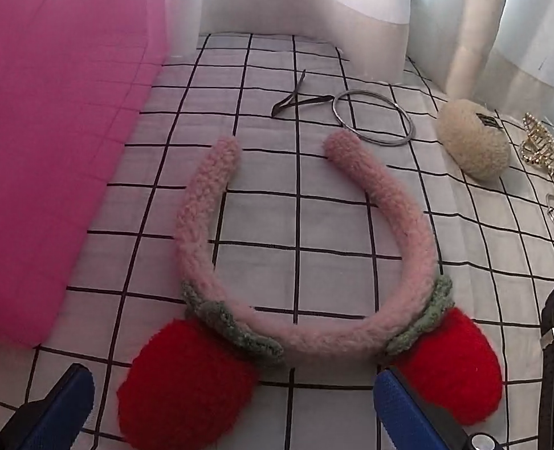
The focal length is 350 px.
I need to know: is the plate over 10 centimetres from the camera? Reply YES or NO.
not in frame
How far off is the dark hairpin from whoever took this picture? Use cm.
28.5 centimetres
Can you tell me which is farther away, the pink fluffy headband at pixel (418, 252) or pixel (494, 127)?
pixel (494, 127)
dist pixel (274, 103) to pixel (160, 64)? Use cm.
11.8 centimetres
